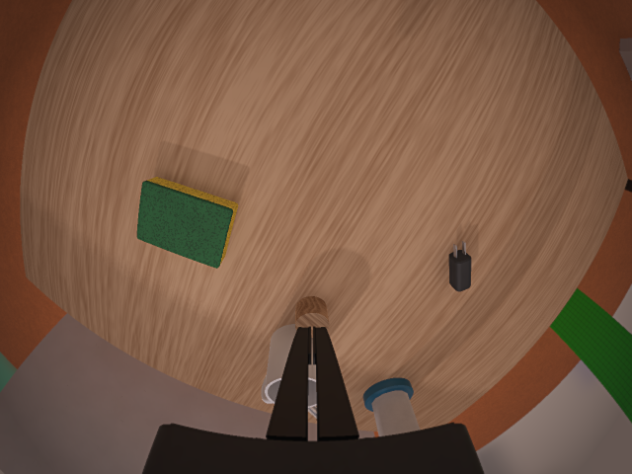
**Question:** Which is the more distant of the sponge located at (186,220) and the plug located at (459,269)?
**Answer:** My answer is the plug.

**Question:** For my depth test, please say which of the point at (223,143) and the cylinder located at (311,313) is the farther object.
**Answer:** The cylinder located at (311,313), by depth.

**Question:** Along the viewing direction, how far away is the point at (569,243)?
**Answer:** Approximately 0.301 m.

